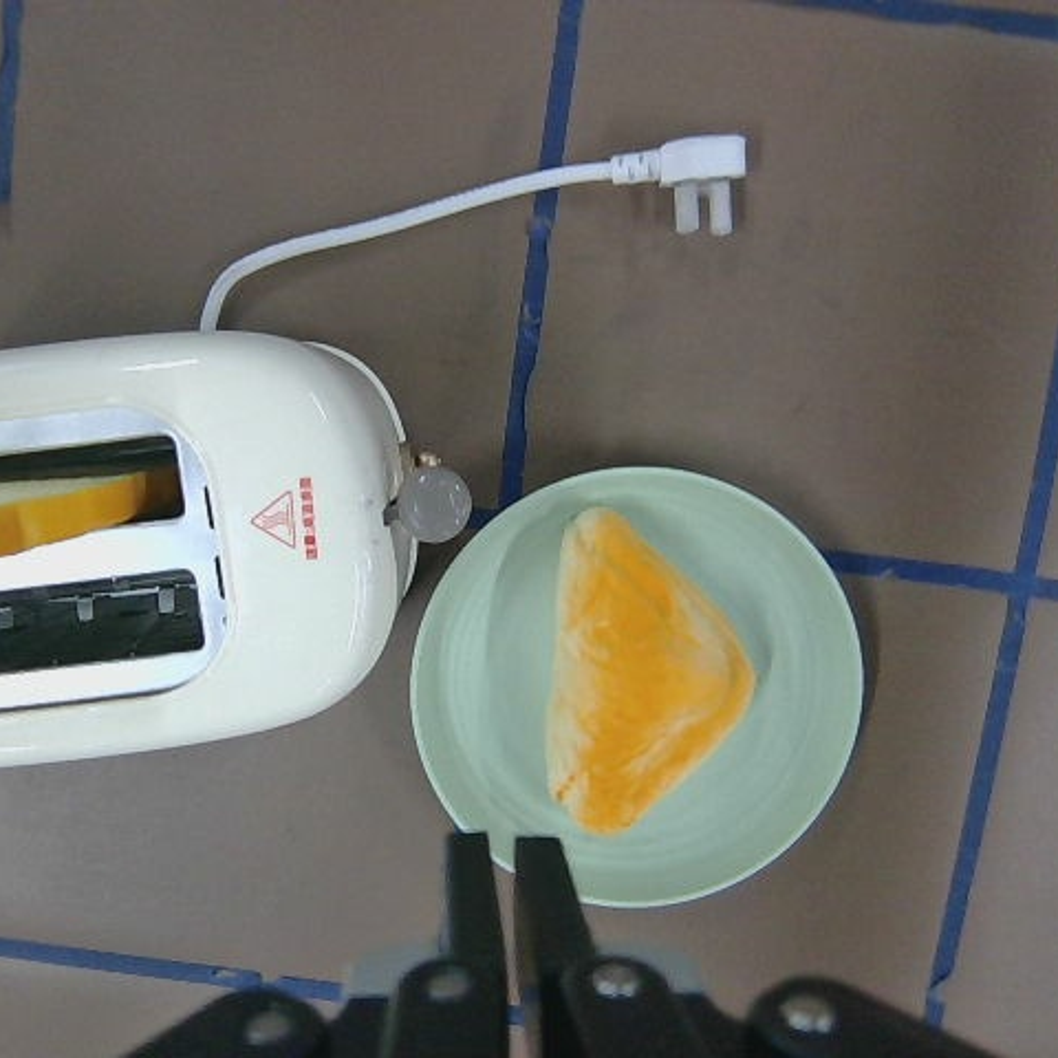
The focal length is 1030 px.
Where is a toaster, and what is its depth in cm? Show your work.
Position in the image: (225, 616)
Endpoints: (47, 347), (92, 754)
Size in pixels = sqrt((92 - 47)**2 + (754 - 347)**2) = 409 px
True size ~ 12.6 cm
Distance = focal length * true size / size in pixels = 1030 * 12.6 / 409 = 31.7 cm
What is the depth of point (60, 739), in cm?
31.8
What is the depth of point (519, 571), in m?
0.46
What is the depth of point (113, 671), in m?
0.32
